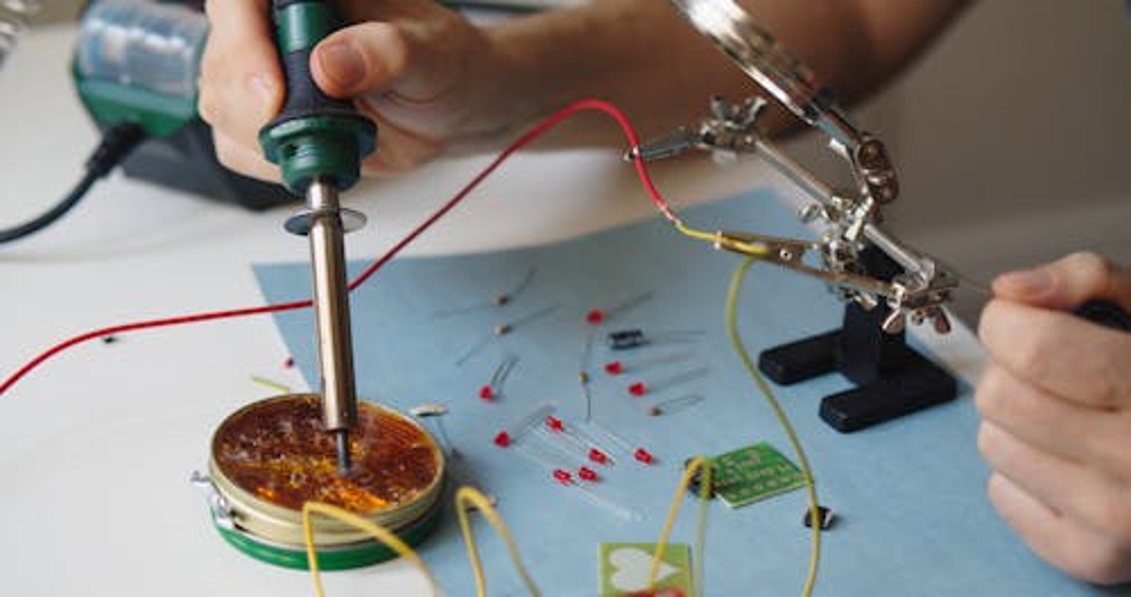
<question>Compute the real length of the metal shaft of soldering iron seen at (333,315). (Unit: cm) Format: JSON</question>
<answer>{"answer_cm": 8.5}</answer>
<question>Give your best guess for how wide the metal shaft of soldering iron seen at (333,315) is. (Unit: cm) Format: JSON</question>
<answer>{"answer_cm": 1.0}</answer>
